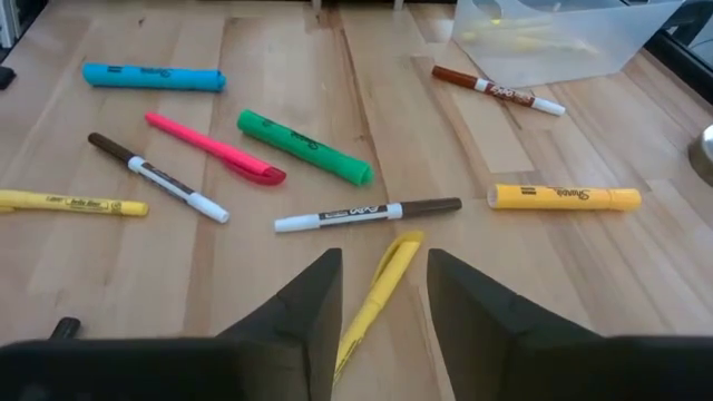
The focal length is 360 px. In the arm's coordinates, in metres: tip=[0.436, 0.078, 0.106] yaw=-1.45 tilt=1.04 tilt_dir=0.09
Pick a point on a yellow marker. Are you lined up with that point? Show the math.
Yellow marker: at (377, 292)
Going straight down, the gripper lands at: (358, 368)
Error right in the picture ~ 0.010 m
Error up in the picture ~ 0.041 m
Picture right, in the arm's axes = (cos(yaw), sin(yaw)) = (cos(-1.45), sin(-1.45)) = (0.121, -0.993)
Picture up, in the arm's axes = (-sin(yaw), cos(yaw)) = (0.993, 0.121)
Move = error right * picture right + error up * picture up = 0.010 * (0.121, -0.993) + 0.041 * (0.993, 0.121) = (0.042, -0.005) m
Goal = tip + move = (0.436, 0.078) + (0.042, -0.005) = (0.478, 0.073) m
Length of the move = sqrt(0.042**2 + (-0.005)**2) = 0.042 m
Lined up (within 0.02 m)? 0.042 >= 0.02, so no
